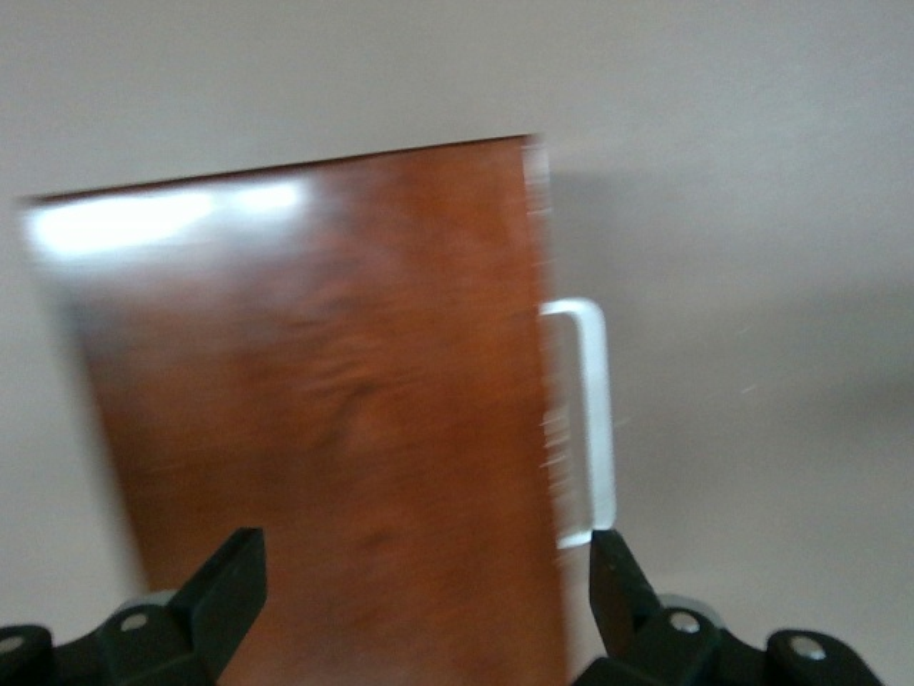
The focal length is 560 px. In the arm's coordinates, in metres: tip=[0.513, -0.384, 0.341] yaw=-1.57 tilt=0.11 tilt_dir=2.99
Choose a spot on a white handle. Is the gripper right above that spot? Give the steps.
White handle: at (581, 310)
Going straight down, the gripper lands at: (446, 417)
Gap right in the picture ≈ 0.113 m
Gap up in the picture ≈ 0.029 m
Picture right, in the arm's axes = (cos(yaw), sin(yaw)) = (cos(-1.57), sin(-1.57)) = (0.001, -1.000)
Picture up, in the arm's axes = (-sin(yaw), cos(yaw)) = (1.000, 0.001)
Move = gap right * picture right + gap up * picture up = 0.113 * (0.001, -1.000) + 0.029 * (1.000, 0.001) = (0.029, -0.113) m
Target = tip + move = (0.513, -0.384) + (0.029, -0.113) = (0.542, -0.497) m
Distance to move = sqrt(0.029^2 + (-0.113)^2) = 0.117 m
Lined up (within 0.02 m)? 0.117 >= 0.02, so no
